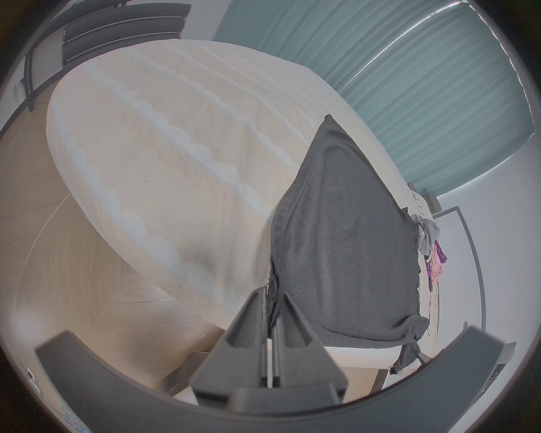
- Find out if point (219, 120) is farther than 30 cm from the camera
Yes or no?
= no
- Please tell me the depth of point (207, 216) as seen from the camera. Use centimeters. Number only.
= 10.0
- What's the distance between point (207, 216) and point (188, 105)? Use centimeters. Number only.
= 12.6
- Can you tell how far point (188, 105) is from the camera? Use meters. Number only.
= 0.119
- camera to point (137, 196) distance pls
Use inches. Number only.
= 3.1
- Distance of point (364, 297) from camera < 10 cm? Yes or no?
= no
